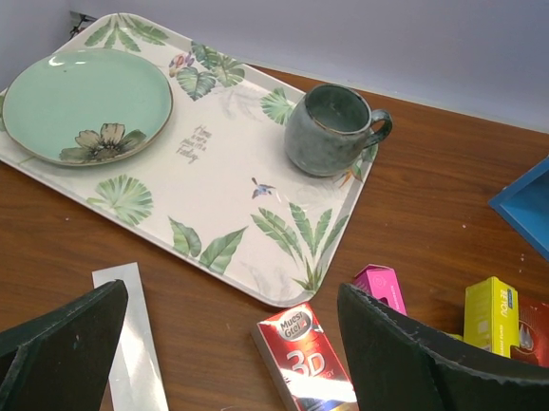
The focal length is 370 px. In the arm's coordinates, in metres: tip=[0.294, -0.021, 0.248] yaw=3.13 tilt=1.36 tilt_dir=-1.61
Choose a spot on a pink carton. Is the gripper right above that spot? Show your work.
Pink carton: pixel (376, 280)
Going straight down, the gripper lands at: (207, 378)
Offset right in the picture ≈ 0.169 m
Offset up in the picture ≈ 0.094 m
Picture right, in the arm's axes = (cos(yaw), sin(yaw)) = (cos(3.13), sin(3.13)) = (-1.000, 0.012)
Picture up, in the arm's axes = (-sin(yaw), cos(yaw)) = (-0.012, -1.000)
Move = offset right × picture right + offset up × picture up = 0.169 × (-1.000, 0.012) + 0.094 × (-0.012, -1.000) = (-0.170, -0.092) m
Target = tip + move = (0.294, -0.021) + (-0.170, -0.092) = (0.124, -0.113) m
Distance to move = √((-0.170)² + (-0.092)²) = 0.193 m
Lined up (within 0.02 m)? 0.193 ≥ 0.02, so no
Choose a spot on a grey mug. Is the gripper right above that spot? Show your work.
Grey mug: pixel (328, 130)
Going straight down, the gripper lands at: (207, 378)
Offset right in the picture ≈ 0.112 m
Offset up in the picture ≈ 0.239 m
Picture right, in the arm's axes = (cos(yaw), sin(yaw)) = (cos(3.13), sin(3.13)) = (-1.000, 0.012)
Picture up, in the arm's axes = (-sin(yaw), cos(yaw)) = (-0.012, -1.000)
Move = offset right × picture right + offset up × picture up = 0.112 × (-1.000, 0.012) + 0.239 × (-0.012, -1.000) = (-0.115, -0.238) m
Target = tip + move = (0.294, -0.021) + (-0.115, -0.238) = (0.179, -0.259) m
Distance to move = √((-0.115)² + (-0.238)²) = 0.264 m
Lined up (within 0.02 m)? 0.264 ≥ 0.02, so no
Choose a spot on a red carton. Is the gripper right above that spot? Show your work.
Red carton: pixel (313, 383)
Going straight down, the gripper lands at: (207, 378)
Offset right in the picture ≈ 0.092 m
Offset up in the picture ≈ -0.008 m
Picture right, in the arm's axes = (cos(yaw), sin(yaw)) = (cos(3.13), sin(3.13)) = (-1.000, 0.012)
Picture up, in the arm's axes = (-sin(yaw), cos(yaw)) = (-0.012, -1.000)
Move = offset right × picture right + offset up × picture up = 0.092 × (-1.000, 0.012) + (-0.008) × (-0.012, -1.000) = (-0.092, 0.009) m
Target = tip + move = (0.294, -0.021) + (-0.092, 0.009) = (0.202, -0.012) m
Distance to move = √((-0.092)² + 0.009²) = 0.092 m
Lined up (within 0.02 m)? 0.092 ≥ 0.02, so no
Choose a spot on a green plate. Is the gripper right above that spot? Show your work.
Green plate: pixel (89, 106)
Going straight down, the gripper lands at: (207, 378)
Offset right in the picture ≈ -0.166 m
Offset up in the picture ≈ 0.313 m
Picture right, in the arm's axes = (cos(yaw), sin(yaw)) = (cos(3.13), sin(3.13)) = (-1.000, 0.012)
Picture up, in the arm's axes = (-sin(yaw), cos(yaw)) = (-0.012, -1.000)
Move = offset right × picture right + offset up × picture up = -0.166 × (-1.000, 0.012) + 0.313 × (-0.012, -1.000) = (0.162, -0.315) m
Target = tip + move = (0.294, -0.021) + (0.162, -0.315) = (0.456, -0.336) m
Distance to move = √(0.162² + (-0.315)²) = 0.354 m
Lined up (within 0.02 m)? 0.354 ≥ 0.02, so no
